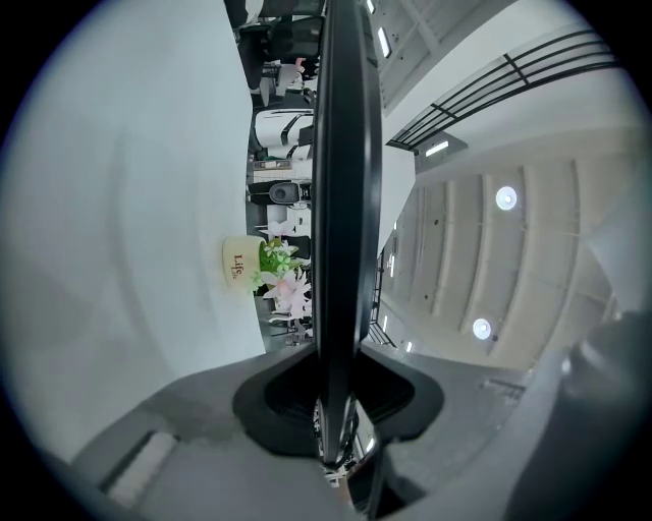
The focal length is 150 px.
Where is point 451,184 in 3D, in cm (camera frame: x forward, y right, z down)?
(411.1, 416.0, -276.6)

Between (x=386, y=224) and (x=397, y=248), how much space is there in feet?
14.514

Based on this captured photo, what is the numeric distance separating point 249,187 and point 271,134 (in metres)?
0.833

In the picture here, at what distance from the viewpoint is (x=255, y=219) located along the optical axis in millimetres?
2480

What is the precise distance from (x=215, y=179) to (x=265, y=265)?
0.649 feet

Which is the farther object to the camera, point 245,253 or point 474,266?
point 474,266

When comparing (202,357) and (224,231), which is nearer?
(202,357)

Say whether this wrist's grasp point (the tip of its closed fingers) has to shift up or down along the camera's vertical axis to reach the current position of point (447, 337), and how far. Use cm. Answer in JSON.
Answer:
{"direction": "down", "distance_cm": 250.1}

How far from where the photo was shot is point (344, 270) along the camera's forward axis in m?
0.066

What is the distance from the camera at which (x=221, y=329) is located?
246 mm

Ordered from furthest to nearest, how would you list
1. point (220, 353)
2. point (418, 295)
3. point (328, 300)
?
1. point (418, 295)
2. point (220, 353)
3. point (328, 300)

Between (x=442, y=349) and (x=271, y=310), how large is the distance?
5.527 metres

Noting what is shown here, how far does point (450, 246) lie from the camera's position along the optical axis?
4.557 metres

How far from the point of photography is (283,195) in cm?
205.7

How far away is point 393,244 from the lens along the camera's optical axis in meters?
7.187

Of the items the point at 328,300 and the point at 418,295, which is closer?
the point at 328,300

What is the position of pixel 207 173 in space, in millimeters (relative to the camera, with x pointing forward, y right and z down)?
(202, -216, -160)

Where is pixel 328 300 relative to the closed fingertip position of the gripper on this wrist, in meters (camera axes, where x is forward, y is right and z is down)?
(-0.040, -0.009, -0.037)

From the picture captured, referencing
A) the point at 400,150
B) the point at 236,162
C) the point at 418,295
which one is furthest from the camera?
the point at 418,295

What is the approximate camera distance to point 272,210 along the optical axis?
9.497 ft

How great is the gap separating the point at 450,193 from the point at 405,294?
4.657 m

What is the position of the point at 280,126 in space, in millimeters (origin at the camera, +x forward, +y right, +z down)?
(1539, -650, -1799)

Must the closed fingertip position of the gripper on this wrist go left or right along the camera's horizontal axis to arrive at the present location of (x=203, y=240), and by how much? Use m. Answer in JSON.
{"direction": "left", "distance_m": 0.219}

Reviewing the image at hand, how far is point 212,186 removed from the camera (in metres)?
0.224

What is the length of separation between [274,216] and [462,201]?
220.02 inches

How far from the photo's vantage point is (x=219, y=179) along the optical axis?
0.245m

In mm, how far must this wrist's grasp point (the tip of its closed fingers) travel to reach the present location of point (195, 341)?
220
